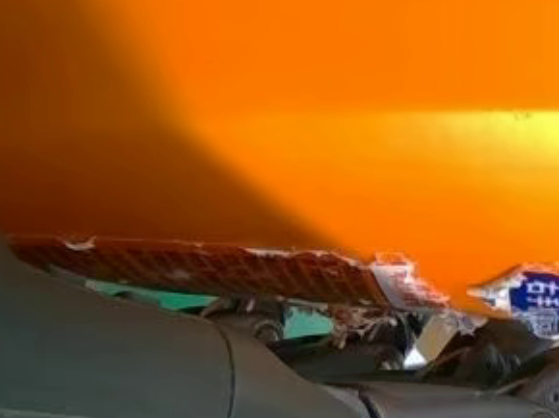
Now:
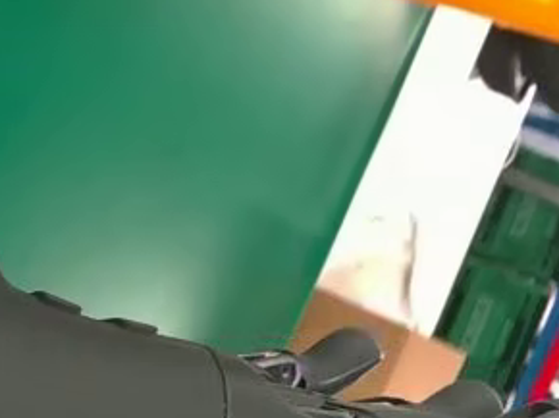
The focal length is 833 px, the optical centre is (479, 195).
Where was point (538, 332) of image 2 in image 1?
out of view
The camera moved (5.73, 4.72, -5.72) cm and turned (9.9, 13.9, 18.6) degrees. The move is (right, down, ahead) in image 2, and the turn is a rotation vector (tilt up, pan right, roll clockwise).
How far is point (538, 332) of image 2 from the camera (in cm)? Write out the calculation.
Same point in image 1: out of view, so can't triangulate
Estimated depth ≈ 262.6 cm
